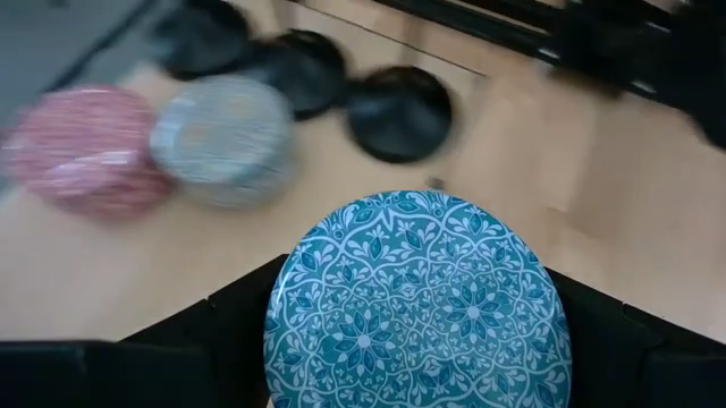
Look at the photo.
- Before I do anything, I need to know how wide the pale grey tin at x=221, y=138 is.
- approximately 6.4 cm
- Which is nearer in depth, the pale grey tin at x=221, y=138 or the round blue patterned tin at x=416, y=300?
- the round blue patterned tin
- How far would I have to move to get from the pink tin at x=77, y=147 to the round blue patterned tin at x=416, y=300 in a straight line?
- approximately 17.0 cm
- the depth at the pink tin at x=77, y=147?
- approximately 16.1 cm
